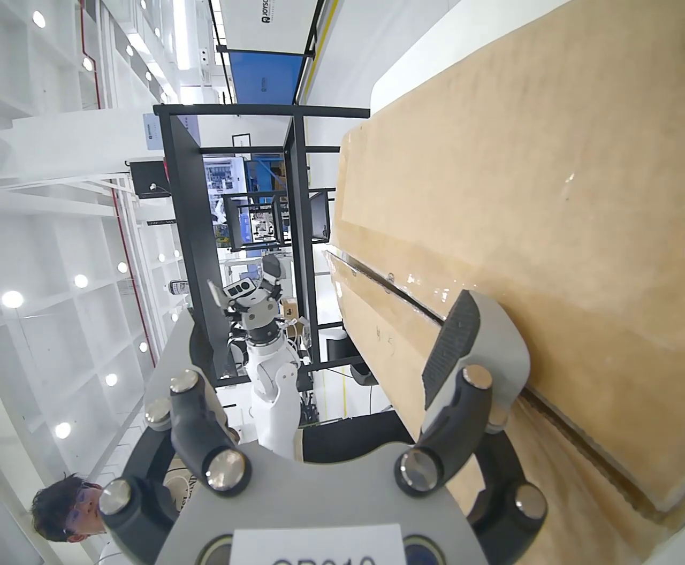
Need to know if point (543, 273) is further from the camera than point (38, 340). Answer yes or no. No.
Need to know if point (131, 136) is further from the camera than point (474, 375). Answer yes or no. Yes.
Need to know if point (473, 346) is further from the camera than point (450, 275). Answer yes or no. No.
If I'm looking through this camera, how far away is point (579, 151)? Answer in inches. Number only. 2.4
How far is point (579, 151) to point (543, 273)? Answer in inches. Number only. 1.4
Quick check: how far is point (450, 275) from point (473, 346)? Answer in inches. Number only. 2.1
